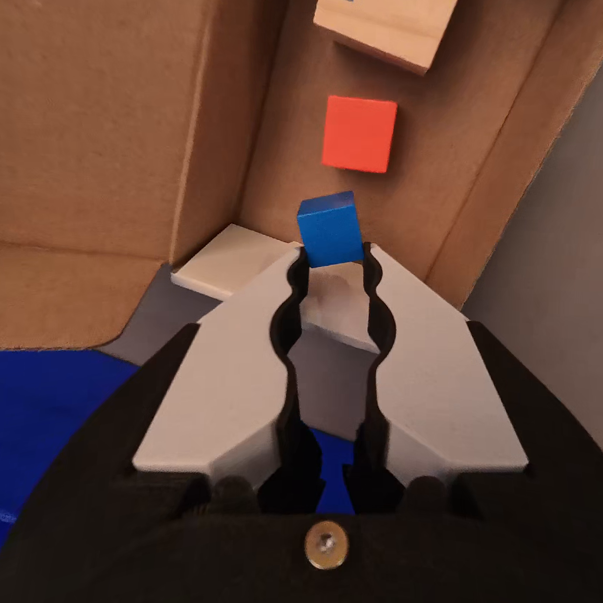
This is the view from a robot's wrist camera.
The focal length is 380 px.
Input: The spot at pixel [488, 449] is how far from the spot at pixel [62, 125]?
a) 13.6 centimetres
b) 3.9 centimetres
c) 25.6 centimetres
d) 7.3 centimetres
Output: a)
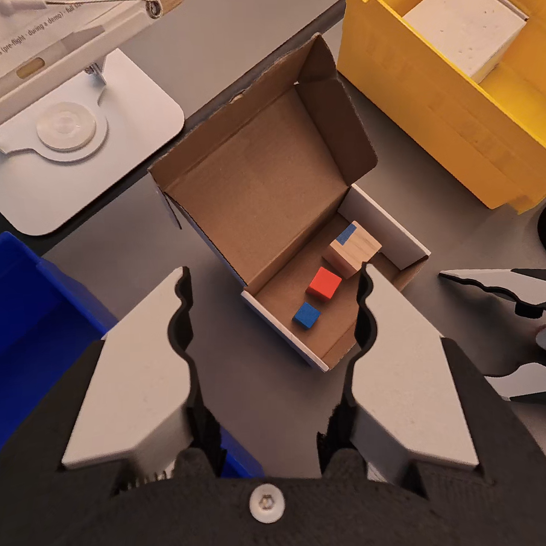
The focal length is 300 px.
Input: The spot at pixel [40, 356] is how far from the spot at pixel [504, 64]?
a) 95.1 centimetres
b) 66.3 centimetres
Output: b)
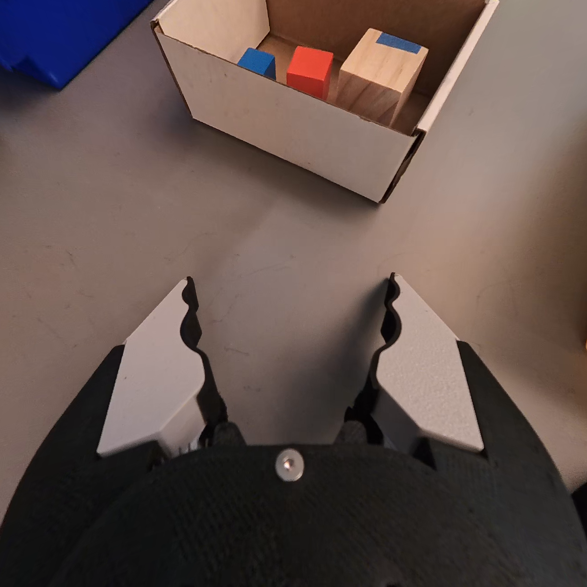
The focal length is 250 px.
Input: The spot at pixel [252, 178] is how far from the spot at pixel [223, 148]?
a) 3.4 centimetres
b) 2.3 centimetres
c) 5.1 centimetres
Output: a)
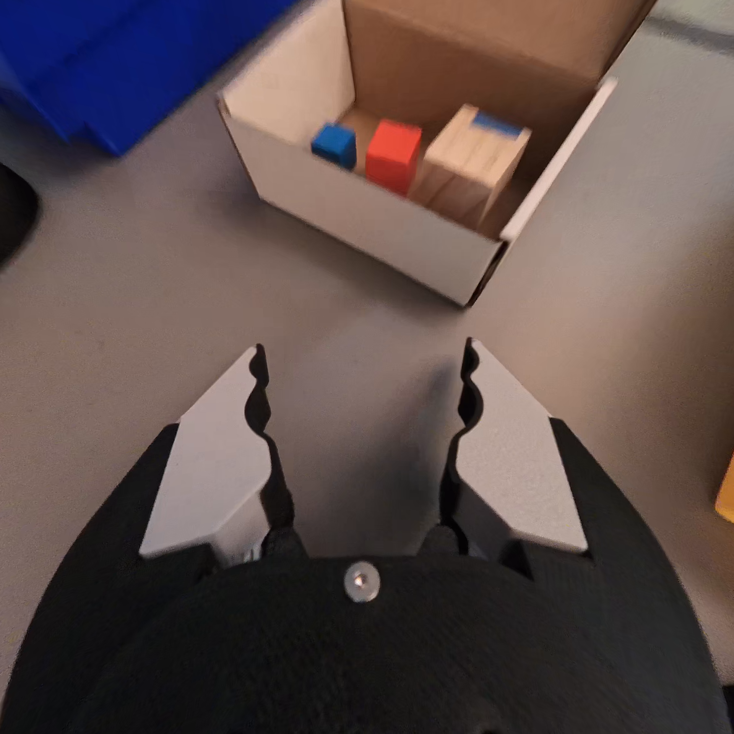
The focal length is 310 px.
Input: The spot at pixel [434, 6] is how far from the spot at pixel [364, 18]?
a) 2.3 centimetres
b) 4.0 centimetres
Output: b)
